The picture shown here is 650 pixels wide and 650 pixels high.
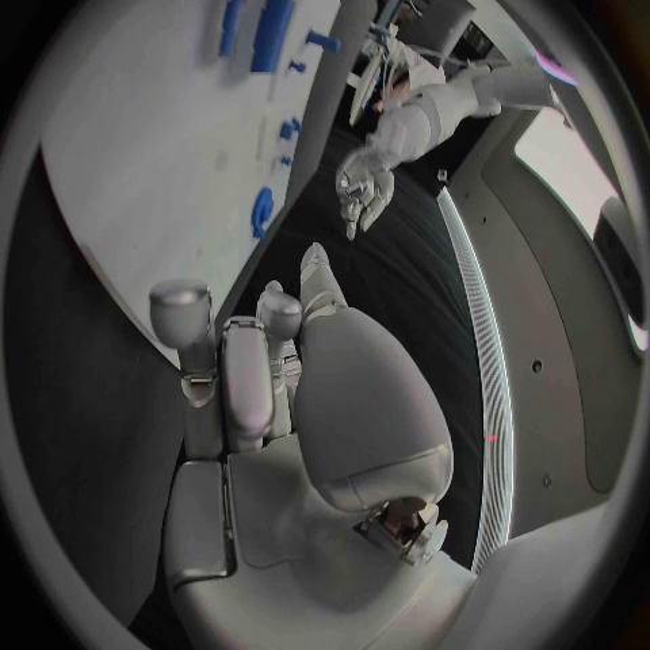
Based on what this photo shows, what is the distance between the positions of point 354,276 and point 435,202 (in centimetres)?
237.4

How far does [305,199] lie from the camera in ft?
3.22

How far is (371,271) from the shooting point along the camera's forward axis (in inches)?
39.52

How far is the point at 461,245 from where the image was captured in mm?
1779

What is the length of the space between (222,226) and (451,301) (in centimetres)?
172.7

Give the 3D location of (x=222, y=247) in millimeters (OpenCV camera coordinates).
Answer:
(-128, -81, 214)

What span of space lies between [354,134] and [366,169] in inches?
87.54

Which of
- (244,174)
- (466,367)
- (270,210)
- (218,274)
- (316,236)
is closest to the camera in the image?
(244,174)

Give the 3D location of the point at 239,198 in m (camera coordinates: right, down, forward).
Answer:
(-0.104, -0.131, 0.202)

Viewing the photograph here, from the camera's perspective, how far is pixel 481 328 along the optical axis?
4.478 ft

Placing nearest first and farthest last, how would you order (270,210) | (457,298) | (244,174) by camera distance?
1. (244,174)
2. (270,210)
3. (457,298)

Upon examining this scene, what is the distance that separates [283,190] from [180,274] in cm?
33.1

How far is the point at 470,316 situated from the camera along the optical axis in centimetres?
148.3

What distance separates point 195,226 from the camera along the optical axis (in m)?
0.14

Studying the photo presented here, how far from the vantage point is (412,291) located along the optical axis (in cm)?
111.9

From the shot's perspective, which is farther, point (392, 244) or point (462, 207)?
point (462, 207)

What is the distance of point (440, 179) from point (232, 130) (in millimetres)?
3117

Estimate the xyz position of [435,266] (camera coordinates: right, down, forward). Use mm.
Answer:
(1041, -418, 1419)

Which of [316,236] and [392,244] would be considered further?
[392,244]

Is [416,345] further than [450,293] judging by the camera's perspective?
No

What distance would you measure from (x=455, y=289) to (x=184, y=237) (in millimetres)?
1991

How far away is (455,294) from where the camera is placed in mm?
1441

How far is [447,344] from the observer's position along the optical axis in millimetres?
1118
